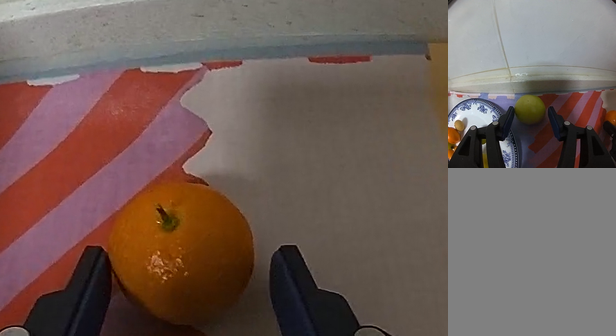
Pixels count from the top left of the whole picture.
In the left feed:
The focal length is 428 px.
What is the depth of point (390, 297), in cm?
11.7
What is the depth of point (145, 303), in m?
0.105
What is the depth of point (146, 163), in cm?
15.7
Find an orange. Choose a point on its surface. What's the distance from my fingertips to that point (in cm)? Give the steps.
Where the fingertips would meet: at (193, 259), depth ≈ 12.9 cm
Orange: at (183, 252), depth ≈ 10.1 cm
Forward = object depth - fingertip depth = 10.1 - 12.9 = -2.8 cm
Right of the fingertips ≈ -0.3 cm
Down from the fingertips ≈ -1.0 cm
Straight-line distance = sqrt(forward^2 + right^2 + down^2) = sqrt((-2.8)^2 + (-0.3)^2 + (-1.0)^2) = 3.0 cm
